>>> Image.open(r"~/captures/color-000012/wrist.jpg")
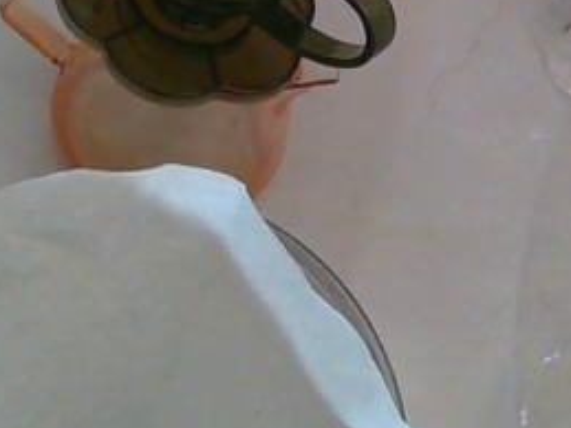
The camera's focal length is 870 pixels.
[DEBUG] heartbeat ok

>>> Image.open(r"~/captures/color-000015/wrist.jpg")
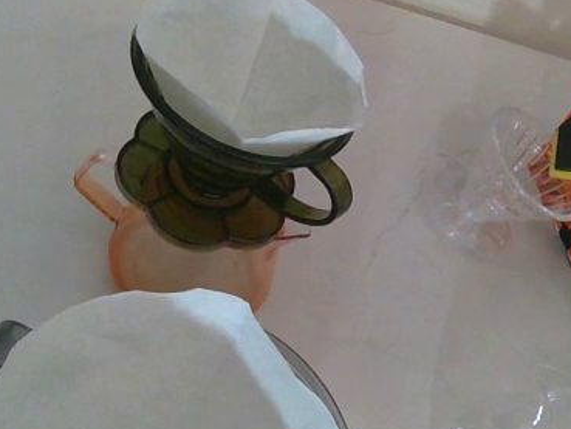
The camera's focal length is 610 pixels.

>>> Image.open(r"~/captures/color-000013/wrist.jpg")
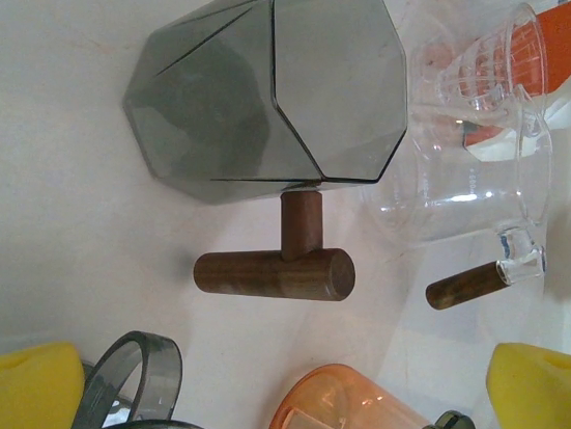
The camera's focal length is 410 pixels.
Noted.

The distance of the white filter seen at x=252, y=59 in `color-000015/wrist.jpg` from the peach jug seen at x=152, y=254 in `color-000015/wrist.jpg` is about 0.15 meters.
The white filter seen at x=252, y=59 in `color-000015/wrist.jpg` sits 0.29 meters from the camera.
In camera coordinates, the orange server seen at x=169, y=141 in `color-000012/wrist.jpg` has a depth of 0.38 meters.
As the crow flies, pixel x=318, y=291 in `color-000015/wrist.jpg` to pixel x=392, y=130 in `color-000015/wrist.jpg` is 0.21 meters.
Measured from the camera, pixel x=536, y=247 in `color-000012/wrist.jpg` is 0.44 meters away.
